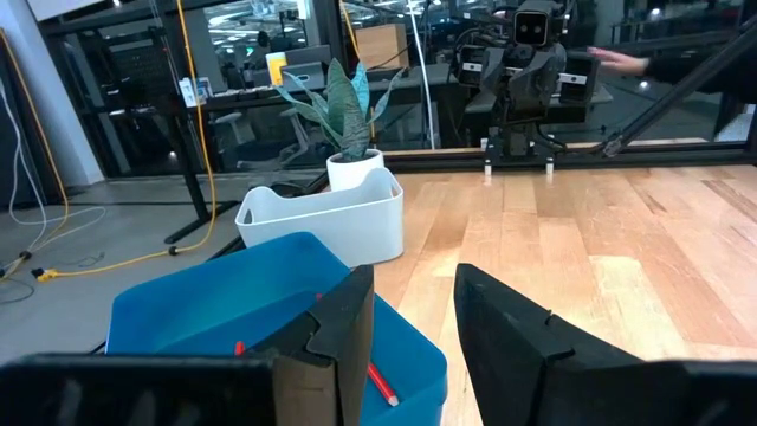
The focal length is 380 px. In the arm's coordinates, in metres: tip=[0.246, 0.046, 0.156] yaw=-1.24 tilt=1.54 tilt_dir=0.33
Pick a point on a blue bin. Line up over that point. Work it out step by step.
Blue bin: at (217, 305)
Going straight down, the gripper lands: below the image
Error right in the image ≈ -0.195 m
Error up in the image ≈ 0.232 m
Image right, in the arm's axes = (cos(yaw), sin(yaw)) = (cos(-1.24), sin(-1.24)) = (0.325, -0.946)
Image up, in the arm's axes = (-sin(yaw), cos(yaw)) = (0.946, 0.325)
Move = error right * image right + error up * image up = -0.195 * (0.325, -0.946) + 0.232 * (0.946, 0.325) = (0.156, 0.260) m
Target = tip + move = (0.246, 0.046) + (0.156, 0.260) = (0.402, 0.306) m
Distance to move = sqrt(0.156^2 + 0.260^2) = 0.303 m
Lined up before the move (within 0.02 m)? 0.303 >= 0.02, so no
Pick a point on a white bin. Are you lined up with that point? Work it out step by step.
White bin: at (350, 217)
Going straight down, the gripper lands: below the image
Error right in the image ≈ -0.056 m
Error up in the image ≈ 0.302 m
Image right, in the arm's axes = (cos(yaw), sin(yaw)) = (cos(-1.24), sin(-1.24)) = (0.325, -0.946)
Image up, in the arm's axes = (-sin(yaw), cos(yaw)) = (0.946, 0.325)
Move = error right * image right + error up * image up = -0.056 * (0.325, -0.946) + 0.302 * (0.946, 0.325) = (0.267, 0.151) m
Target = tip + move = (0.246, 0.046) + (0.267, 0.151) = (0.513, 0.197) m
Distance to move = sqrt(0.267^2 + 0.151^2) = 0.307 m
Lined up (within 0.02 m)? 0.307 >= 0.02, so no
